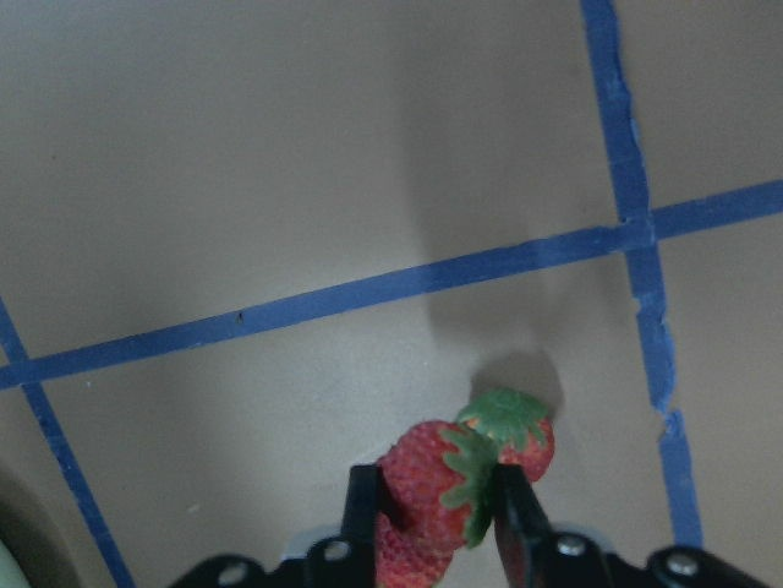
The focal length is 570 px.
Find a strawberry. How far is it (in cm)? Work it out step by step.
Pixel: (507, 415)
Edges: (482, 394), (550, 460)
Apparent span = sqrt((550 - 482)^2 + (460 - 394)^2) = 95 px
Physical span ≈ 3.0 cm
Depth = focal length * physical span / apparent span = 570 * 3.0 / 95 = 18.0 cm
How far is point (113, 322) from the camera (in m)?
0.216
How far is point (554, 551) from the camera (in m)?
0.111
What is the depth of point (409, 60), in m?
0.171
